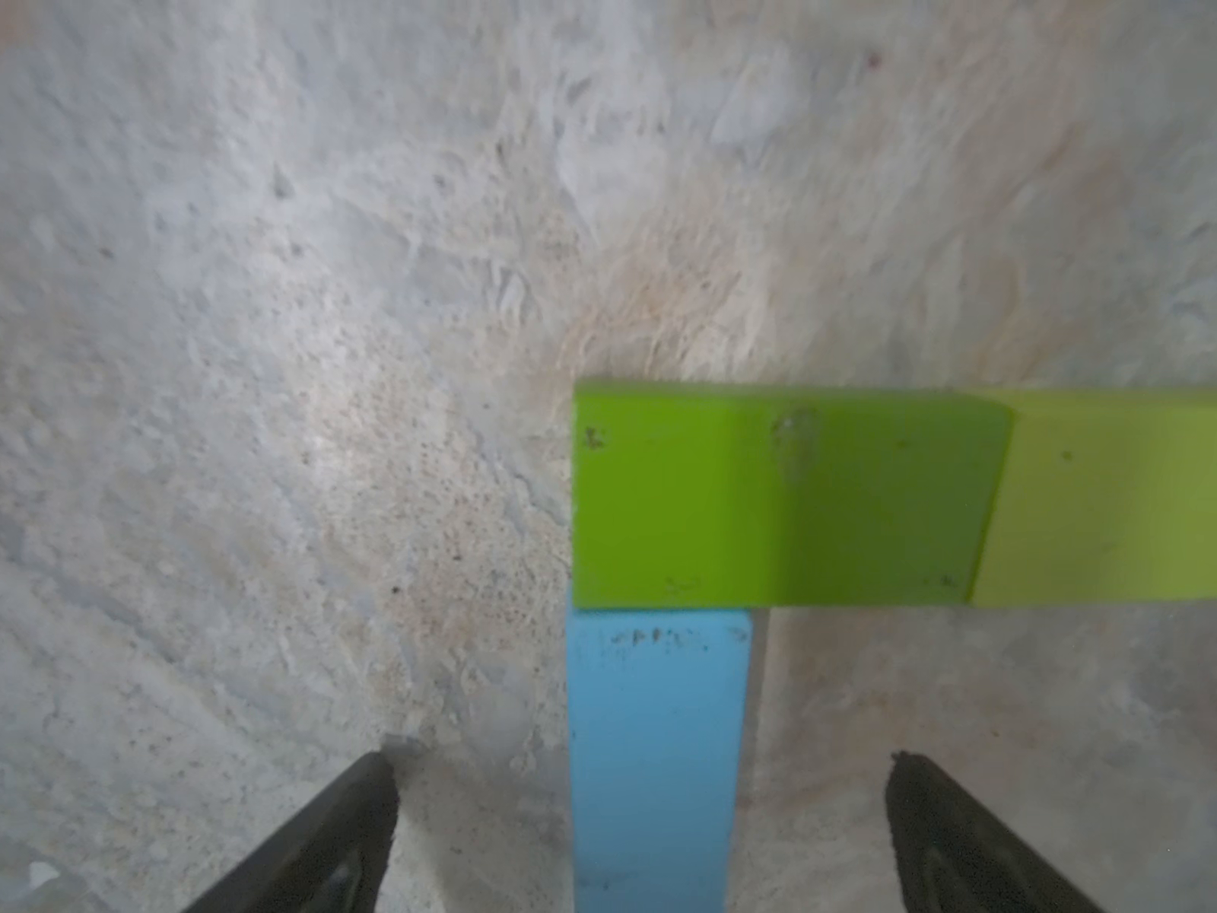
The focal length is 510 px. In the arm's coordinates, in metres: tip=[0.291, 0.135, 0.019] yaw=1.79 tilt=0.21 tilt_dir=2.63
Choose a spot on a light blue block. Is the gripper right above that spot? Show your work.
Light blue block: at (654, 758)
Where the gripper would land: (642, 776)
Offset right in the picture ≈ 0.001 m
Offset up in the picture ≈ 0.009 m
Picture right, in the arm's axes = (cos(yaw), sin(yaw)) = (cos(1.79), sin(1.79)) = (-0.217, 0.976)
Picture up, in the arm's axes = (-sin(yaw), cos(yaw)) = (-0.976, -0.217)
Move = offset right · picture right + offset up · picture up = 0.001 · (-0.217, 0.976) + 0.009 · (-0.976, -0.217) = (-0.009, -0.001) m
New position = tip + move = (0.291, 0.135) + (-0.009, -0.001) = (0.282, 0.134) m
Length of the move = √((-0.009)² + (-0.001)²) = 0.009 m
Lined up (within 0.02 m)? 0.009 < 0.02, so yes
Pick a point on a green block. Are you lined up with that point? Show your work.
Green block: at (776, 494)
Where the gripper would land: (642, 776)
Offset right in the picture ≈ 0.018 m
Offset up in the picture ≈ 0.052 m
Picture right, in the arm's axes = (cos(yaw), sin(yaw)) = (cos(1.79), sin(1.79)) = (-0.217, 0.976)
Picture up, in the arm's axes = (-sin(yaw), cos(yaw)) = (-0.976, -0.217)
Move = offset right · picture right + offset up · picture up = 0.018 · (-0.217, 0.976) + 0.052 · (-0.976, -0.217) = (-0.055, 0.006) m
New position = tip + move = (0.291, 0.135) + (-0.055, 0.006) = (0.236, 0.141) m
Length of the move = √((-0.055)² + 0.006²) = 0.055 m
Lined up (within 0.02 m)? 0.055 ≥ 0.02, so no
